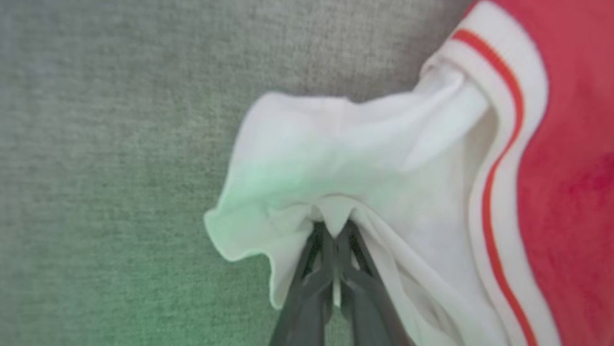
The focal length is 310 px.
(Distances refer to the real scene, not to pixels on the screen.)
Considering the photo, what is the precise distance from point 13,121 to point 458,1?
0.124 metres

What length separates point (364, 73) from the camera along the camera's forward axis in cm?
8.7

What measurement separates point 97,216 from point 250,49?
62 millimetres

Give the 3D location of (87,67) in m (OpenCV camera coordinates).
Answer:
(-0.054, -0.026, 0.081)

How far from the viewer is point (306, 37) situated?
0.274ft

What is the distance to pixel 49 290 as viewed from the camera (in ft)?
0.311

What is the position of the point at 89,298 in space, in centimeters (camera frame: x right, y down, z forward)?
(-6.5, 3.8, 9.6)

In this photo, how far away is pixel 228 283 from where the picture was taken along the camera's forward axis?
9.7cm

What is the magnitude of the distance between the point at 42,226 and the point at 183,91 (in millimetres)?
55

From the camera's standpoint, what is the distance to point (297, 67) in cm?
8.5

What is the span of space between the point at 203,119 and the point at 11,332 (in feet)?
0.297

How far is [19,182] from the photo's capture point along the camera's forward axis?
0.087 meters

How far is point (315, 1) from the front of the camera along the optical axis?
0.268 ft

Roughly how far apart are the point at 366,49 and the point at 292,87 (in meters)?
0.023

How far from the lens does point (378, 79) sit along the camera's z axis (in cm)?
8.8

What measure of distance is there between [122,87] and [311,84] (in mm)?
48

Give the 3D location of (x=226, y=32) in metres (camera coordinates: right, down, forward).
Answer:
(-0.020, -0.035, 0.082)

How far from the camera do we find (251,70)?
0.084 meters
